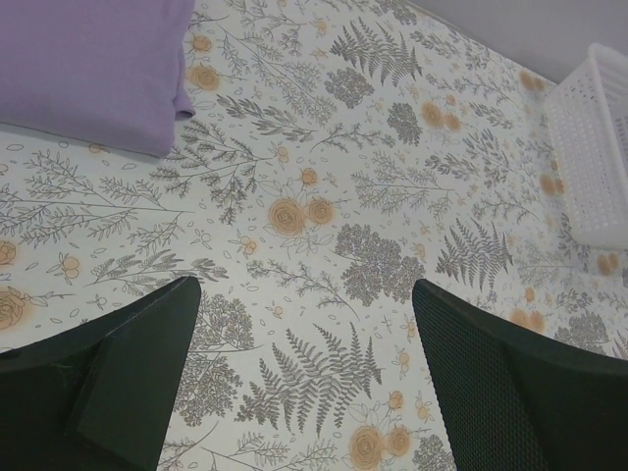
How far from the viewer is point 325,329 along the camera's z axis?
379mm

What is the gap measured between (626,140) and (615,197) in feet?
0.97

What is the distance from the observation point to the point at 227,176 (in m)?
0.37

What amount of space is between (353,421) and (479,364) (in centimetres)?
31.6

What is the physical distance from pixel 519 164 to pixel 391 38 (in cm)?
28.7

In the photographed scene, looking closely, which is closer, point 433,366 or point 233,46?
point 433,366

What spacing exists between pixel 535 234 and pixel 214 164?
19.63 inches

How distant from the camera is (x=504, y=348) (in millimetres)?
80

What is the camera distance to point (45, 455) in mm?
68

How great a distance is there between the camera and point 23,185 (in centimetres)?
28.6

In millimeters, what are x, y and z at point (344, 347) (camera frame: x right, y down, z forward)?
(39, 109, 384)

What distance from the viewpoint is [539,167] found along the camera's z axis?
0.64 meters

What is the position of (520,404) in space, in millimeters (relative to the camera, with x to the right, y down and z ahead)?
(41, 32, 74)

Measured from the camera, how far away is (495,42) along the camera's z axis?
0.67 m

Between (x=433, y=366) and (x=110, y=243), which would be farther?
(x=110, y=243)

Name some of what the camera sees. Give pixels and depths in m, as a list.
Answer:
- floral cloth [304, 294]: 0.376 m

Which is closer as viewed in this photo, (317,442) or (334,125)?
(317,442)

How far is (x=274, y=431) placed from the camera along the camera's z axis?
332mm
